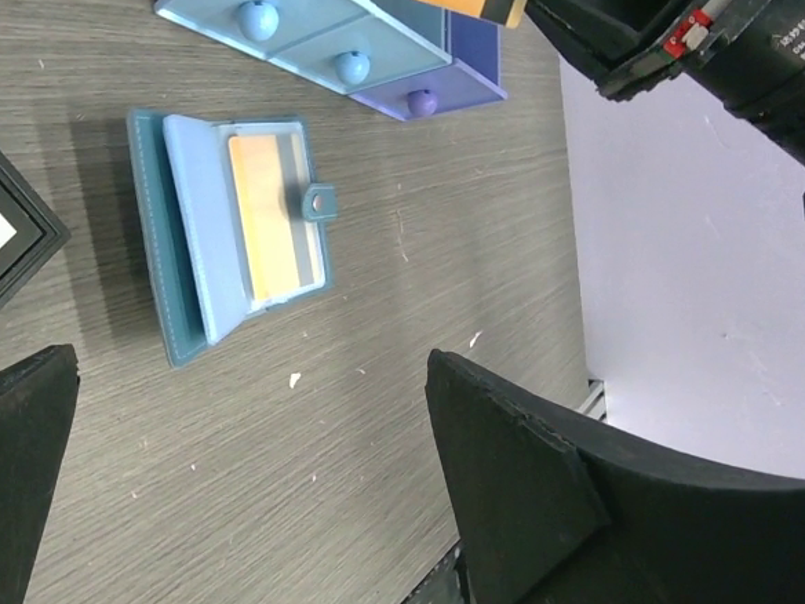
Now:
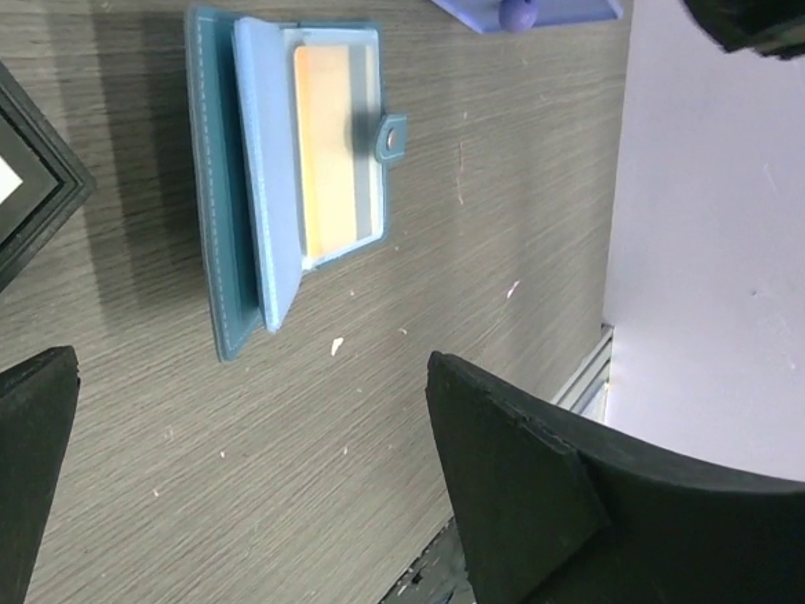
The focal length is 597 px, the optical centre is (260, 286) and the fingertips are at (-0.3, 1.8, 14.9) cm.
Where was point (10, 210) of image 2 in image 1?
[8, 251]
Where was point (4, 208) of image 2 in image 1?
[4, 250]
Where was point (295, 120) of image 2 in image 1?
[234, 192]
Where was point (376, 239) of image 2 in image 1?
[320, 287]
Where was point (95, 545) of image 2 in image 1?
[82, 535]
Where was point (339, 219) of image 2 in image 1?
[281, 269]
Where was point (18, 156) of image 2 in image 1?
[14, 215]
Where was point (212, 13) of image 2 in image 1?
[149, 113]
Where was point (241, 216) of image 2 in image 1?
[183, 258]
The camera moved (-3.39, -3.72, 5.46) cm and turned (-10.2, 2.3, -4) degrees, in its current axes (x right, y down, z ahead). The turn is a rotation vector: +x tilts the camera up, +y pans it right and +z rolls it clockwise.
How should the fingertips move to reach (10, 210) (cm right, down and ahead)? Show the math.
Same point in image 1: (8, 251)
Lens distortion: small
With the camera's turn undone = (8, 251) rotated by (10.2, -2.3, 4) degrees = (-22, 121)
Disparity in y = 121 - 210 = -89 px
Pixels from centre = 121 - 286 = -165 px
Depth = (focal length * move down - pixels from centre * move ahead) / disparity = (597 * (-3.72) - (-165) * 5.46) / (-89) = (-2220.84 - (-900.9)) / (-89) = -1319.94 / (-89) = 14.8 cm
Right of the camera = (x - centre x) * depth / focal length = (10 - 260) * 14.8 / 597 = -6.2 cm
Down from the camera = (y - centre y) * depth / focal length = (210 - 286) * 14.8 / 597 = -1.9 cm
From the fingertips = (right, down, depth) - fingertips = (-6.2, -1.9, 14.8) - (-0.3, 1.8, 14.9) = (-5.9, -3.7, -0.1) cm
If I closed now, would that point be between the fingertips? no
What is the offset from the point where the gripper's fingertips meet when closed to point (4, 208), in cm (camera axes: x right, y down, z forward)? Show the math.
Same point in image 1: (4, 250)
Lens distortion: small
With the camera's turn undone = (4, 250) rotated by (10.2, -2.3, 4) degrees = (-26, 120)
Disparity in y = 120 - 208 = -88 px
Pixels from centre = 120 - 286 = -166 px
Depth = (focal length * move down - pixels from centre * move ahead) / disparity = (597 * (-3.72) - (-166) * 5.46) / (-88) = (-2220.84 - (-906.36)) / (-88) = -1314.48 / (-88) = 14.9 cm
Right of the camera = (x - centre x) * depth / focal length = (4 - 260) * 14.9 / 597 = -6.4 cm
Down from the camera = (y - centre y) * depth / focal length = (208 - 286) * 14.9 / 597 = -1.9 cm
From the fingertips = (right, down, depth) - fingertips = (-6.4, -1.9, 14.9) - (-0.3, 1.8, 14.9) = (-6.1, -3.7, 0.0) cm
If I closed now, would that point be between the fingertips? no
